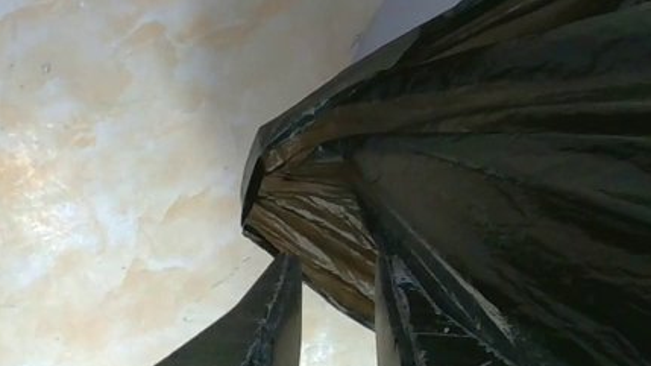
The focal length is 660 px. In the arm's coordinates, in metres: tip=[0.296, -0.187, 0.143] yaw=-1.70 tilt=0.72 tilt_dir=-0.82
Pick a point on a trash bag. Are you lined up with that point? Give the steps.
Trash bag: at (645, 152)
Spot straight below the gripper: (276, 217)
Offset right in the image ≈ 0.051 m
Offset up in the image ≈ 0.030 m
Image right, in the arm's axes = (cos(yaw), sin(yaw)) = (cos(-1.70), sin(-1.70)) = (-0.129, -0.992)
Image up, in the arm's axes = (-sin(yaw), cos(yaw)) = (0.992, -0.129)
Move = offset right * image right + offset up * image up = 0.051 * (-0.129, -0.992) + 0.030 * (0.992, -0.129) = (0.023, -0.054) m
Goal = tip + move = (0.296, -0.187) + (0.023, -0.054) = (0.319, -0.241) m
Distance to move = sqrt(0.023^2 + (-0.054)^2) = 0.059 m
Lined up (within 0.02 m)? 0.059 >= 0.02, so no
